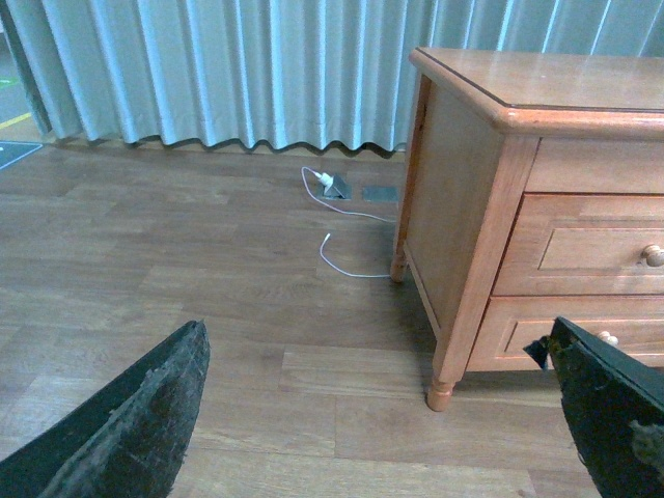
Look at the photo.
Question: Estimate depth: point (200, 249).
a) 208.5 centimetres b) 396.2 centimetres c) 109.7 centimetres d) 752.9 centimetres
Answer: c

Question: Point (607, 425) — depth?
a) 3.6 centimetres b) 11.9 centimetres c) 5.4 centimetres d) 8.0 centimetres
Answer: d

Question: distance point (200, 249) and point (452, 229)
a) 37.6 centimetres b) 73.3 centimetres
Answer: b

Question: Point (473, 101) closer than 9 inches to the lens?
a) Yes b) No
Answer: b

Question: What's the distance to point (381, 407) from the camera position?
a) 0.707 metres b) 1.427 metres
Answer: a

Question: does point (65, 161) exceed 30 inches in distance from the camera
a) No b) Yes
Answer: b

